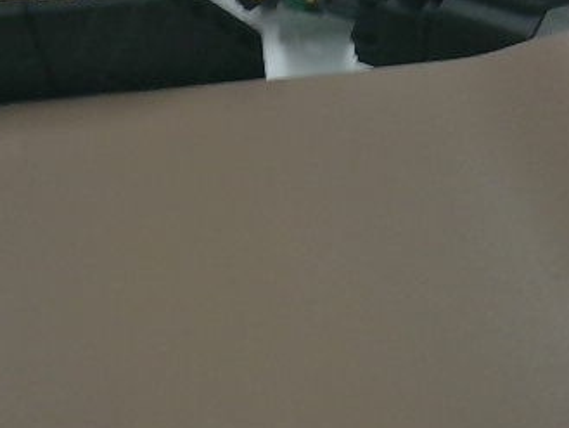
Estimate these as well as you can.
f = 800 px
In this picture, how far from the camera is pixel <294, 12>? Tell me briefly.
Roughly 574 mm.
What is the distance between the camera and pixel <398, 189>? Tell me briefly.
Approximately 366 mm.
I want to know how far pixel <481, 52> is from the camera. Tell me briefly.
Its depth is about 432 mm.
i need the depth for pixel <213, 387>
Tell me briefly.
The camera is 308 mm from pixel <213, 387>.
